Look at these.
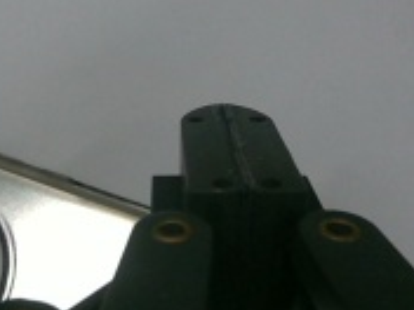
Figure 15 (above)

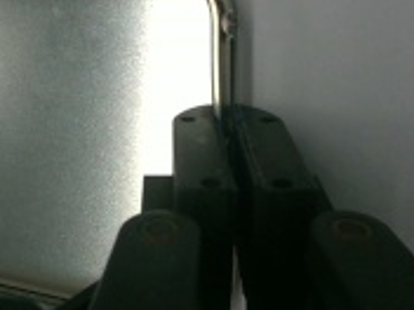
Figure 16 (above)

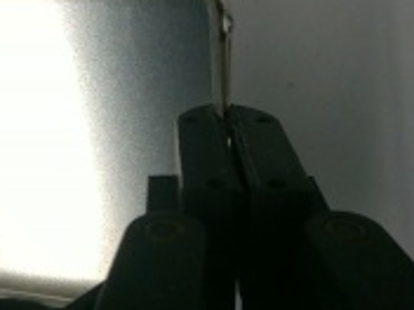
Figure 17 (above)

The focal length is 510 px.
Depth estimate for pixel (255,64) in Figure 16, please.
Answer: That's 10.3 cm.
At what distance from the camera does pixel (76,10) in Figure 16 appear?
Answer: Maybe 10.1 cm.
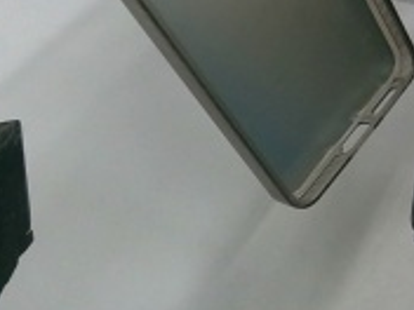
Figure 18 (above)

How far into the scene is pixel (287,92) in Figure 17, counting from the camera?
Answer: Somewhere near 16.8 cm.
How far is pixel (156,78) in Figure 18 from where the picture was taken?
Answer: Roughly 30.4 cm from the viewpoint.
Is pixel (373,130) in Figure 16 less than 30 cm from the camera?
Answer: yes
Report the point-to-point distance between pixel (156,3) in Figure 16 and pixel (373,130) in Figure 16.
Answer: Estimated: 4.9 cm.
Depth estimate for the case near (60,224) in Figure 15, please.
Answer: The depth is 15.9 cm.
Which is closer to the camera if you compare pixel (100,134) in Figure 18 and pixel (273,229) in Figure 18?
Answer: Pixel (273,229) in Figure 18 is nearer the lens.
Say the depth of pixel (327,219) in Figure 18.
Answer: That's 23.6 cm.
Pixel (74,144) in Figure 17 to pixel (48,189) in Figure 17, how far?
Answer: 1.2 cm or so.
